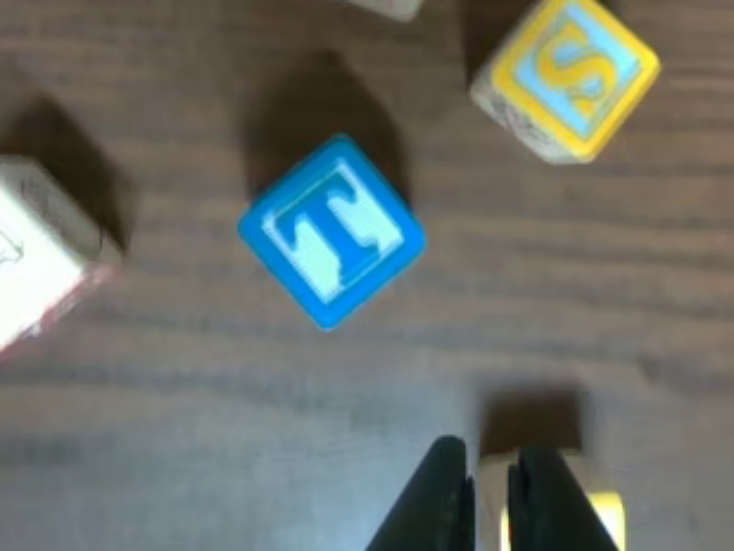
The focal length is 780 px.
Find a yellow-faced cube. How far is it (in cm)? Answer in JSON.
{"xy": [561, 86], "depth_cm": 17.3}
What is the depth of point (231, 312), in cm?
19.1
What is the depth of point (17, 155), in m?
0.18
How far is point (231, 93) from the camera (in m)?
0.19
